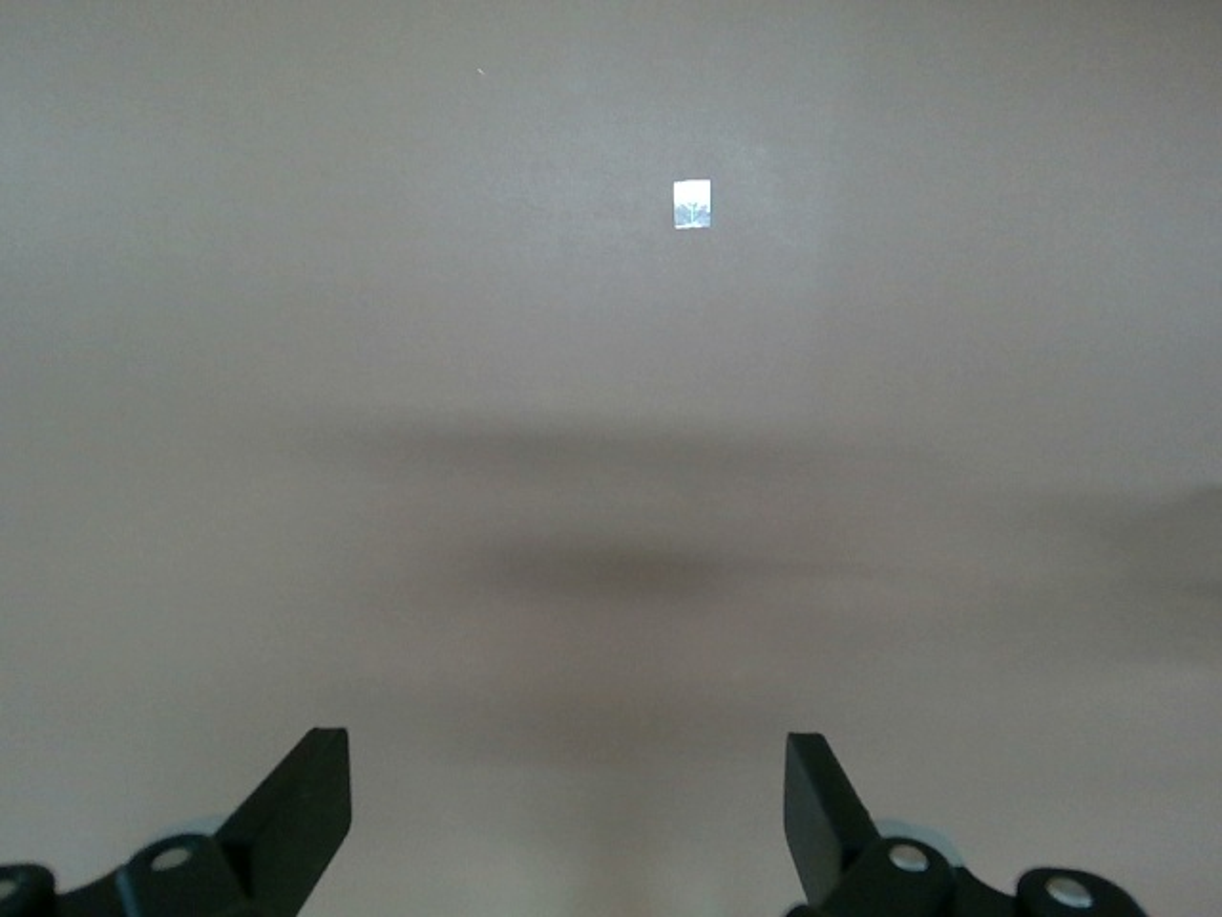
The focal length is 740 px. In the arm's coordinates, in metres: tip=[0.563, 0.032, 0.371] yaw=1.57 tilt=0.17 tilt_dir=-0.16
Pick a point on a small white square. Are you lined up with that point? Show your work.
Small white square: at (694, 191)
Going straight down, the gripper lands at: (615, 419)
Error right in the image: about 0.056 m
Error up in the image: about 0.154 m
Image right, in the arm's axes = (cos(yaw), sin(yaw)) = (cos(1.57), sin(1.57)) = (0.001, 1.000)
Image up, in the arm's axes = (-sin(yaw), cos(yaw)) = (-1.000, 0.001)
Move = error right * image right + error up * image up = 0.056 * (0.001, 1.000) + 0.154 * (-1.000, 0.001) = (-0.154, 0.056) m
Target = tip + move = (0.563, 0.032) + (-0.154, 0.056) = (0.409, 0.088) m
Distance to move = sqrt((-0.154)^2 + 0.056^2) = 0.164 m
Lined up (within 0.02 m)? 0.164 >= 0.02, so no
